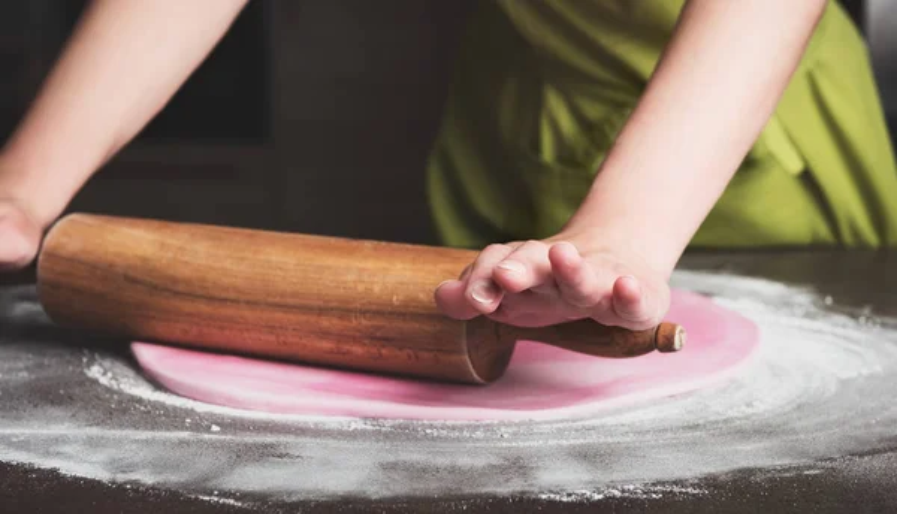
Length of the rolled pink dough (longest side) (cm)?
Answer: 28.4 centimetres
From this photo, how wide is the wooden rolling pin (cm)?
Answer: 5.9 centimetres
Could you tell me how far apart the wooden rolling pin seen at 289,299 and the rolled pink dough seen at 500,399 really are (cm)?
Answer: 11.5 centimetres
